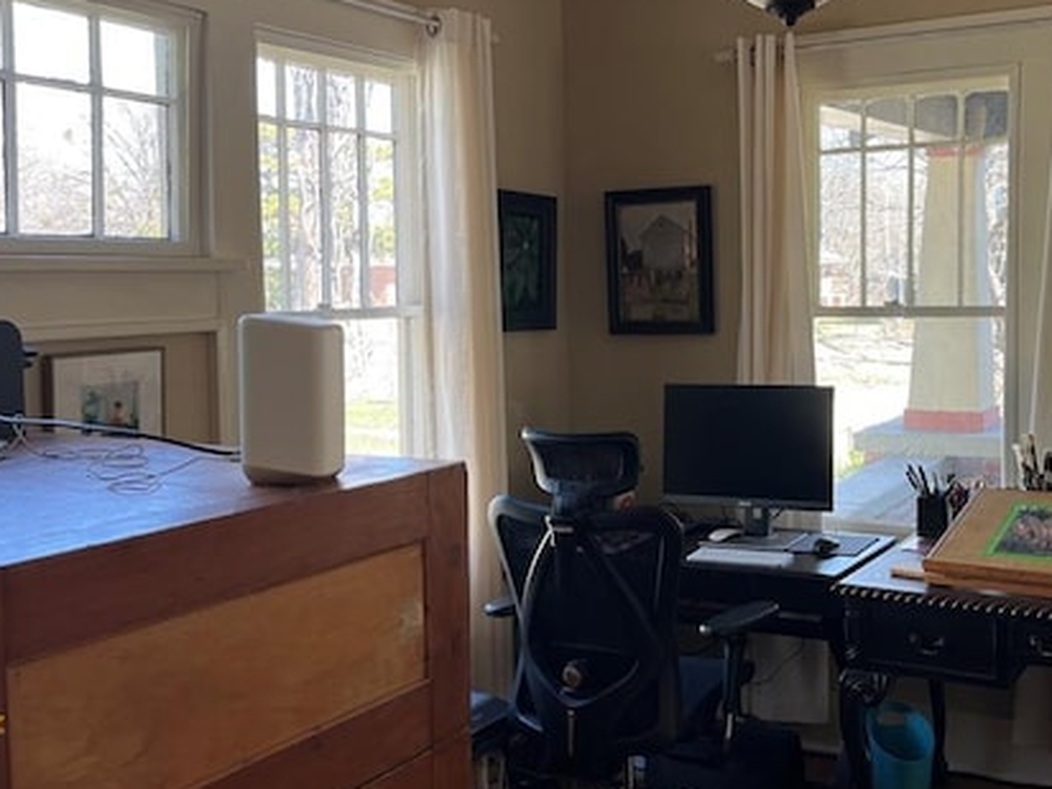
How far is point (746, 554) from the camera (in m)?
3.31
